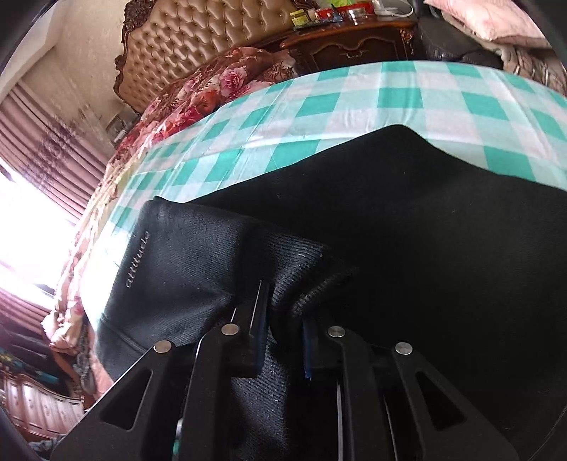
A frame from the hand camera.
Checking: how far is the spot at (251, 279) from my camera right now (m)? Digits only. 0.130
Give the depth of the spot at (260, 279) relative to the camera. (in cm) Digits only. 12.5
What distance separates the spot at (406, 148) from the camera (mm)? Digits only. 124
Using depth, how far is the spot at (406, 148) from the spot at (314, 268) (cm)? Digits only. 10.3
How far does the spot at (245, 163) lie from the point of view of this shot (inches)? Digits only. 10.6
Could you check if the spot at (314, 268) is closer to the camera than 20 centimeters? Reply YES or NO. YES.
